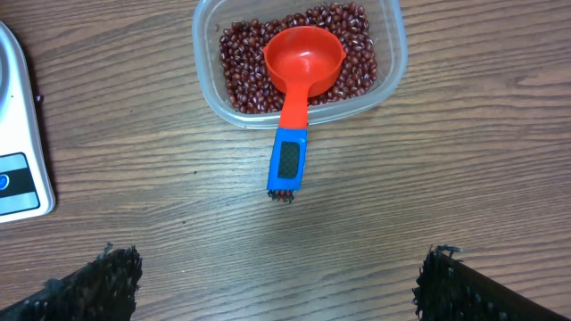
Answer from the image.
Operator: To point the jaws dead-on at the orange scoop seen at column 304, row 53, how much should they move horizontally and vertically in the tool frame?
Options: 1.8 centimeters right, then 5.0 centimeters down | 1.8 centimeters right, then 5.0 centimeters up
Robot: 1.8 centimeters right, then 5.0 centimeters up
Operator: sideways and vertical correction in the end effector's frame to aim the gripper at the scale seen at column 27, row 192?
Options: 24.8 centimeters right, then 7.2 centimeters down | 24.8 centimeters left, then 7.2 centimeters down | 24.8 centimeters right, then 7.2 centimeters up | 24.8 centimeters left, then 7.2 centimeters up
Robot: 24.8 centimeters left, then 7.2 centimeters down
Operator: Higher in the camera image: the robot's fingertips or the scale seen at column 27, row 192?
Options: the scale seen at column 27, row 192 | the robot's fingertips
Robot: the scale seen at column 27, row 192
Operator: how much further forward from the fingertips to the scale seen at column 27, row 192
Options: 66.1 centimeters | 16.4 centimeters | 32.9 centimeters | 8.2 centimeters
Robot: 16.4 centimeters
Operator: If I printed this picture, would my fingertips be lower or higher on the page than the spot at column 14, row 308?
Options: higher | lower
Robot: higher
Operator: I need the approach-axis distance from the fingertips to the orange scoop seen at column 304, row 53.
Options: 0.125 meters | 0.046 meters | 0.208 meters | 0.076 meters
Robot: 0.208 meters
